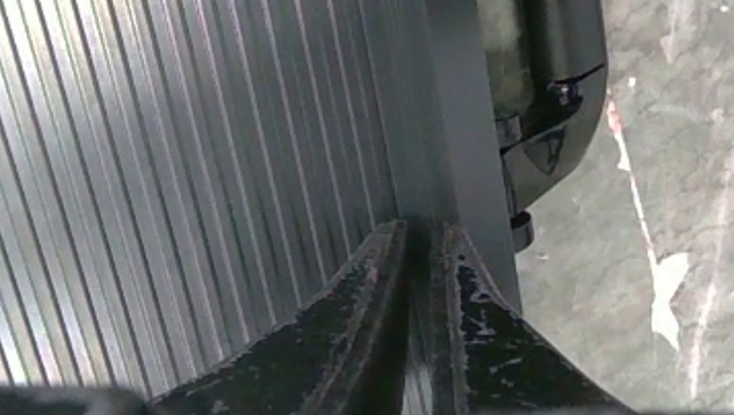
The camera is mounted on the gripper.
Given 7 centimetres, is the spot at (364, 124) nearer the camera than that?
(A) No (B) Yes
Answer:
A
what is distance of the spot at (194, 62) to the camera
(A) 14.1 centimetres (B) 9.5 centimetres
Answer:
A
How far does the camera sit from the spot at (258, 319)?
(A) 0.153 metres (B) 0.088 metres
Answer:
A
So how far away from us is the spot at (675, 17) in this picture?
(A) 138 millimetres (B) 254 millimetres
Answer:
B
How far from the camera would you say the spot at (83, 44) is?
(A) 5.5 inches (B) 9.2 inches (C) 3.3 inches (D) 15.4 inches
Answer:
A
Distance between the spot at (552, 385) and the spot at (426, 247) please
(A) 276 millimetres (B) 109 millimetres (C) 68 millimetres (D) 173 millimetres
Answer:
C
